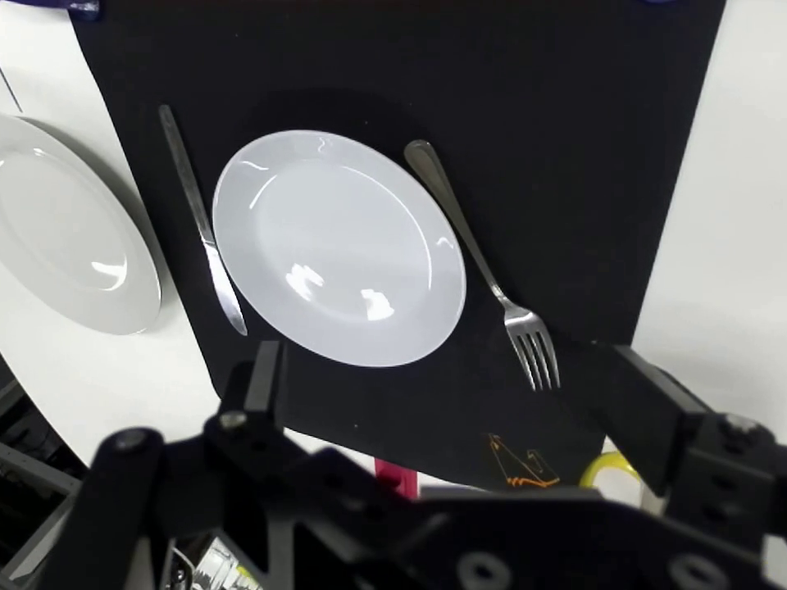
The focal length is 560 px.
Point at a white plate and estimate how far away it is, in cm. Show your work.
Position in the image: (333, 232)
Edges: (229, 160), (448, 335)
Size in the image = sqrt((448 - 229)^2 + (335 - 160)^2) = 280 px
Actual size ≈ 19.0 cm
Depth = focal length * actual size / size in the image = 560 * 19.0 / 280 = 38.0 cm
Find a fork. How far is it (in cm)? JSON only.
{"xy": [526, 329], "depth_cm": 36.6}
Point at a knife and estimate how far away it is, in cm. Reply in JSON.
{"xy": [220, 279], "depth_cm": 48.5}
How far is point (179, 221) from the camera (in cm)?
46.4
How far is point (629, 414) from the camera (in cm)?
13.9
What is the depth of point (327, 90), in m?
0.330
